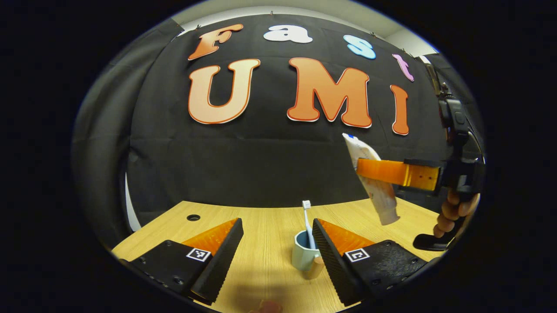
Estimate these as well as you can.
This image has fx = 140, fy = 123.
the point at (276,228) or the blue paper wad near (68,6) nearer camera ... not in view
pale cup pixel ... (303,256)
